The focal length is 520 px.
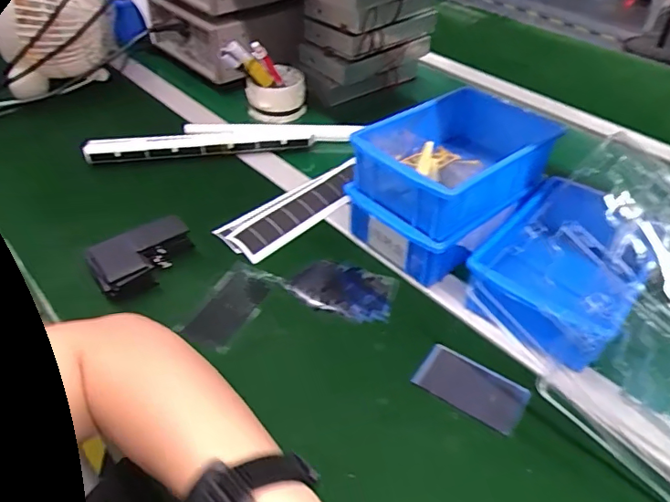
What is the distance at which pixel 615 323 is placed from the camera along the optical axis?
42.1cm

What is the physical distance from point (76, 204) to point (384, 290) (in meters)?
0.40

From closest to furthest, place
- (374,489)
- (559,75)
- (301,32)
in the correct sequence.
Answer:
(374,489), (301,32), (559,75)

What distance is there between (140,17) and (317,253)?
651 mm

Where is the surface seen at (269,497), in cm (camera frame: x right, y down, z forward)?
(-3.2, 12.0, 25.1)

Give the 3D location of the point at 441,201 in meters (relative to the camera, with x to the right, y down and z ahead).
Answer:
(0.098, -0.046, 0.477)

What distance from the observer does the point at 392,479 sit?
0.39 meters

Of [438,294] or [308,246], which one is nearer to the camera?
[438,294]

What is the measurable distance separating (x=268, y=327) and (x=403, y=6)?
56.3 centimetres

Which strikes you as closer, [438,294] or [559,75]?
[438,294]

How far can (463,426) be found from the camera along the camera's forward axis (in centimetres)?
42.6

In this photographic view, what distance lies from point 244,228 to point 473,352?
0.28 metres

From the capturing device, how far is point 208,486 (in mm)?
255

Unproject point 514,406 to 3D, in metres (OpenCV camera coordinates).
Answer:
(0.153, 0.132, 0.440)

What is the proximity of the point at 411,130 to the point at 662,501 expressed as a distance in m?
0.42

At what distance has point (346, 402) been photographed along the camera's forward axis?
1.423 ft

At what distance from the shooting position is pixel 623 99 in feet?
3.16

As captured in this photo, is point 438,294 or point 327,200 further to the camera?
point 327,200

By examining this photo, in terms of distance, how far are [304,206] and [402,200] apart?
5.99 inches

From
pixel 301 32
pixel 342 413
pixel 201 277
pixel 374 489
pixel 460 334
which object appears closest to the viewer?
pixel 374 489

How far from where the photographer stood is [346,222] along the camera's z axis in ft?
2.03

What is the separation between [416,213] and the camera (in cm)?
50.0

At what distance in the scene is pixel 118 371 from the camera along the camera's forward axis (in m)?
0.30
